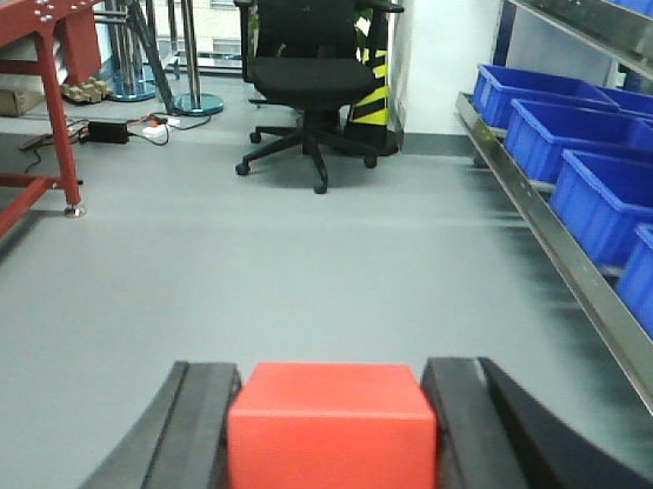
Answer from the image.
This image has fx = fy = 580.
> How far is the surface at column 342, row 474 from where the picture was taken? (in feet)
About 0.3 ft
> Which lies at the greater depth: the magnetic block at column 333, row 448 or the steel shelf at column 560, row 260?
The steel shelf
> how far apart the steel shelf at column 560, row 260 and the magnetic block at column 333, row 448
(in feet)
About 5.0 ft
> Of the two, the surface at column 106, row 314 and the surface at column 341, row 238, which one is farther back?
The surface at column 341, row 238
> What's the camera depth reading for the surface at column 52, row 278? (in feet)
About 6.1 ft
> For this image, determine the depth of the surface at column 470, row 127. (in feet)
About 8.0 ft
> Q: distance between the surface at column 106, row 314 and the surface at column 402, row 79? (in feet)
About 5.8 ft
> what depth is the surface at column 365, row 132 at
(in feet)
About 9.4 ft
